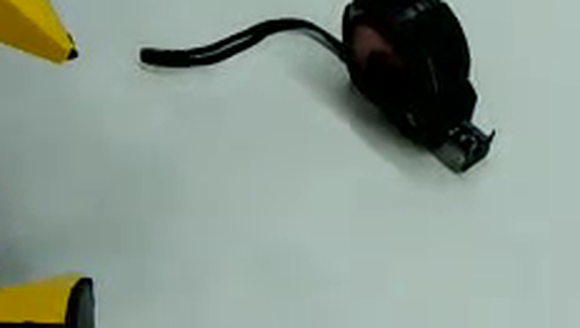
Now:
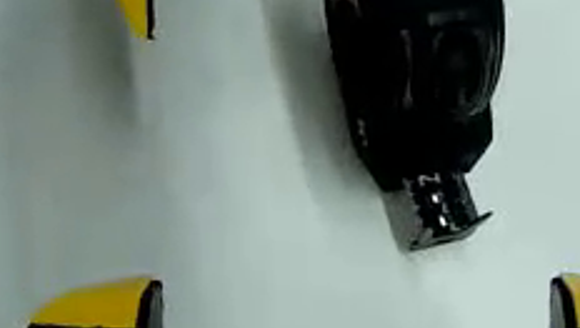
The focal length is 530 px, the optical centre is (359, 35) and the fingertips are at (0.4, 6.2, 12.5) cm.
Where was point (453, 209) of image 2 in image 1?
[475, 138]
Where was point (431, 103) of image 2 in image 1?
[446, 85]
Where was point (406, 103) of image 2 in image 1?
[436, 89]
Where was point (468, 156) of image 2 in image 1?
[470, 108]
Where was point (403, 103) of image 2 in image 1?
[435, 90]
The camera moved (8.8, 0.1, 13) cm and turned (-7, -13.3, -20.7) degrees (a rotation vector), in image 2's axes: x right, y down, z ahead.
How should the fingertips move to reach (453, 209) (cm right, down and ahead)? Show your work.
Match in image 1: (475, 138)
Lens distortion: small
With the camera's turn undone = (475, 138) rotated by (7, 13.3, 20.7) degrees = (570, 137)
Disparity in x = 570 - 453 = 117 px
Pixels from centre = 570 - 359 = 211 px
Depth = (focal length × move right - pixels from centre × move ahead) / disparity = (530 × 8.8 - 211 × 13) / 117 = (4664 - 2743) / 117 = 1921 / 117 = 16.4 cm
Right of the camera ≈ 3.0 cm
Down from the camera ≈ 5.7 cm
Offset = (right, down, depth) - fingertips = (3.0, 5.7, 16.4) - (0.4, 6.2, 12.5) = (2.6, -0.5, 3.9) cm
Between the fingers? no
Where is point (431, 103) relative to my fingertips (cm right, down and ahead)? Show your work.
Match in image 1: (446, 85)
Lens distortion: small
With the camera's turn undone = (446, 85) rotated by (7, 13.3, 20.7) degrees = (562, 74)
Disparity in x = 562 - 431 = 131 px
Pixels from centre = 562 - 359 = 203 px
Depth = (focal length × move right - pixels from centre × move ahead) / disparity = (530 × 8.8 - 203 × 13) / 131 = (4664 - 2639) / 131 = 2025 / 131 = 15.5 cm
Right of the camera = (x - centre x) × depth / focal length = (431 - 359) × 15.5 / 530 = 2.1 cm
Down from the camera = (y - centre y) × depth / focal length = (103 - 35) × 15.5 / 530 = 2.0 cm
Offset = (right, down, depth) - fingertips = (2.1, 2.0, 15.5) - (0.4, 6.2, 12.5) = (1.7, -4.2, 3.0) cm
Between the fingers? no
